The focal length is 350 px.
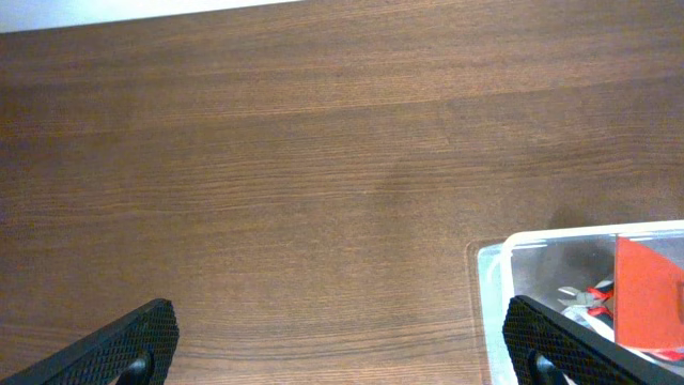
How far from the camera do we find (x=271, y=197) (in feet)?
1.283

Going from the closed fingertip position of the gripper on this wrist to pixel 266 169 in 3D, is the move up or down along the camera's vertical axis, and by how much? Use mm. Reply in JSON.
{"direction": "up", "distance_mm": 61}

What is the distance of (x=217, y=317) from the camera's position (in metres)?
0.371

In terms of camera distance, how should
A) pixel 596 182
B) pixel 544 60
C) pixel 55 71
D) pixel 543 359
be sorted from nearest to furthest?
pixel 543 359
pixel 596 182
pixel 544 60
pixel 55 71

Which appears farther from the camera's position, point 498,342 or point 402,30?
point 402,30

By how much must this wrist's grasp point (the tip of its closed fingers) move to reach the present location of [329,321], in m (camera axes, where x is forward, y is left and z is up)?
(0.268, 0.014, -0.100)

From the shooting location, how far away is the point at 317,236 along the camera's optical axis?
380mm

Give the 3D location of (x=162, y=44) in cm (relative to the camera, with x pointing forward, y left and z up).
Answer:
(43.5, 22.8, 18.8)

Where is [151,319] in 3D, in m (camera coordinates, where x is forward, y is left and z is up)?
(0.084, 0.047, -0.031)

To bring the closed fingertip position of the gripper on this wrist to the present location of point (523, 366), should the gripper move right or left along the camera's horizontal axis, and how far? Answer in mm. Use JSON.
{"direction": "right", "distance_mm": 46}

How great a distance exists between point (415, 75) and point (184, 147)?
0.935 ft

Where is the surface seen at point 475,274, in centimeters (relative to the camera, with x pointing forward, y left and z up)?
(36.4, -13.8, -8.5)

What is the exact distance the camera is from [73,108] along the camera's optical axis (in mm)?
426

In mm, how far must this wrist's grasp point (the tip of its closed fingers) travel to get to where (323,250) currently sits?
284

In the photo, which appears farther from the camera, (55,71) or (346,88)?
(55,71)

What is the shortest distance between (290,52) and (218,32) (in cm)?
9.7

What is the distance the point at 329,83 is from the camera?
1.353ft

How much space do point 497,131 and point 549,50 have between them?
12.0 centimetres

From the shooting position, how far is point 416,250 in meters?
0.372

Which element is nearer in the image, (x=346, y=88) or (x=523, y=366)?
(x=523, y=366)

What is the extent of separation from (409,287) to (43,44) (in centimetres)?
54.9

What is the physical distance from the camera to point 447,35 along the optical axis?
415 millimetres

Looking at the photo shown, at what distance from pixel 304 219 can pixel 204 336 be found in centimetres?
16.2

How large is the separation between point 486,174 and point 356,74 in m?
0.190

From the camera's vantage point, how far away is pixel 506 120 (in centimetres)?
39.3

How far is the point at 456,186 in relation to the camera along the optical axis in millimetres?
382

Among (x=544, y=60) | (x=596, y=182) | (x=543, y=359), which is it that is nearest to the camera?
(x=543, y=359)
